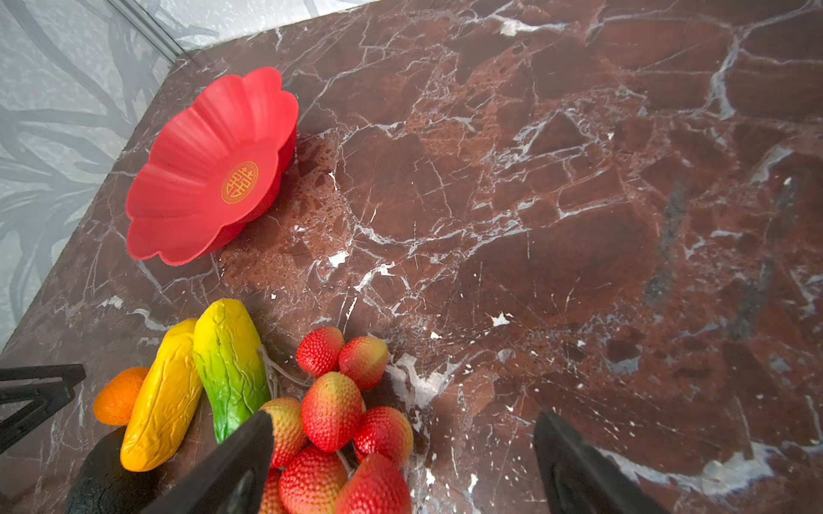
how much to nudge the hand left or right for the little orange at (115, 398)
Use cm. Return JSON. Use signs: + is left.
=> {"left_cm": 25.9}
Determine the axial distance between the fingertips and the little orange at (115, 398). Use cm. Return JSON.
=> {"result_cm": 12.4}
